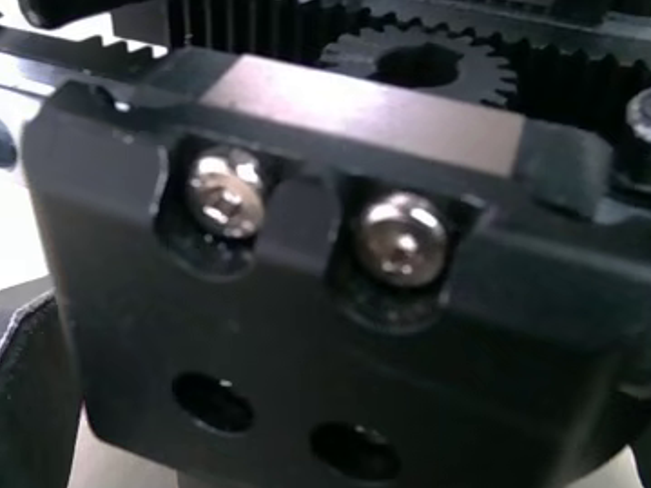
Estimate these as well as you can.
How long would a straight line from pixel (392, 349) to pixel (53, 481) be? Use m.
0.054 meters or so.
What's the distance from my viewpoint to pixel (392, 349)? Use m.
Pixel (392, 349) sits about 0.043 meters away.
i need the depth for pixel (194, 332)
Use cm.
The camera is 4.7 centimeters from pixel (194, 332).
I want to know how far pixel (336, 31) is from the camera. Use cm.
6.7 centimeters.
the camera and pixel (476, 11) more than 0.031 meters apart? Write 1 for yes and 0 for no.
1
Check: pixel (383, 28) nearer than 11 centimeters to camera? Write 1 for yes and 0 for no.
1
